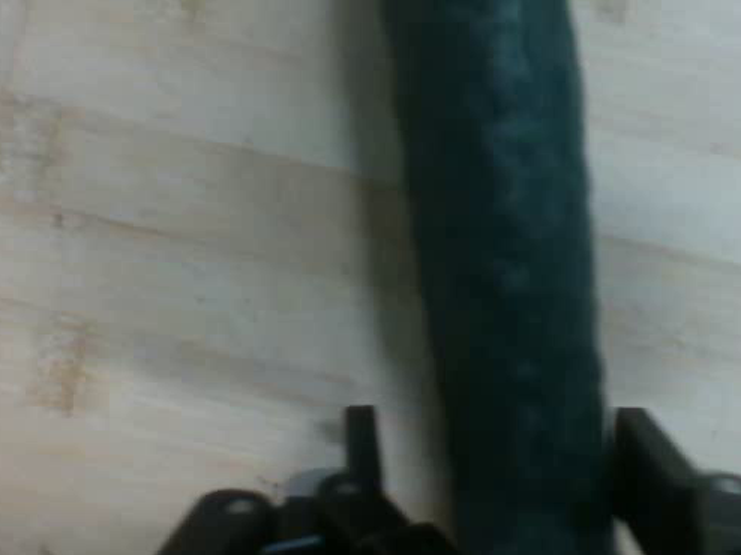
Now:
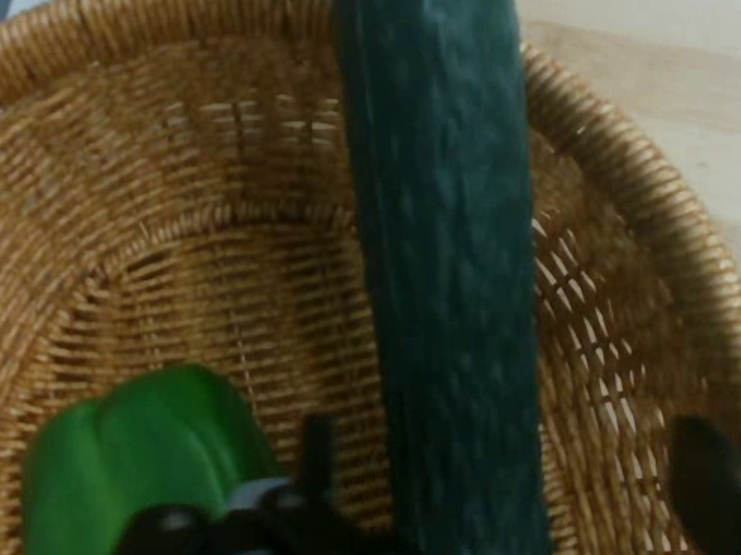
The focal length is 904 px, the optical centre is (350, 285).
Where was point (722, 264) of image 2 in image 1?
out of view
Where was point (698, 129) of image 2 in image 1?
out of view
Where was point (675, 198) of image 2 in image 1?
out of view
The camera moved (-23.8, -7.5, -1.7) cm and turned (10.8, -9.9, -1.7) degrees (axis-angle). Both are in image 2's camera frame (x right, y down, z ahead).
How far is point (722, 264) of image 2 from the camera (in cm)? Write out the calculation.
In image 1: out of view, so can't triangulate
Depth ≈ 19.3 cm
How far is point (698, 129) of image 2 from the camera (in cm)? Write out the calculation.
In image 1: out of view, so can't triangulate
Depth ≈ 27.2 cm
